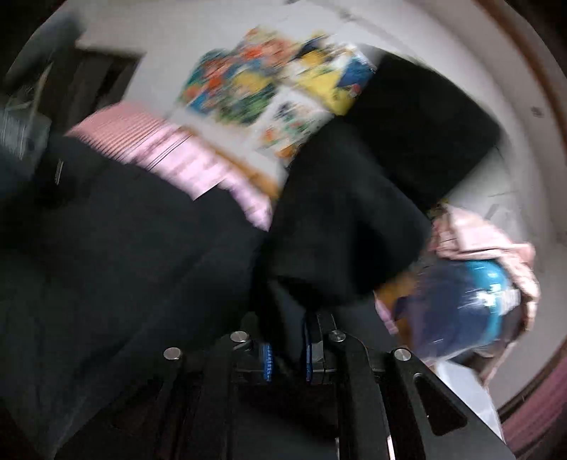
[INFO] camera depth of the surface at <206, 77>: 87.6cm
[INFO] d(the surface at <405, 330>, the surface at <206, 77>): 138.4cm
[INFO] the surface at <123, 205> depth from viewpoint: 24.0cm
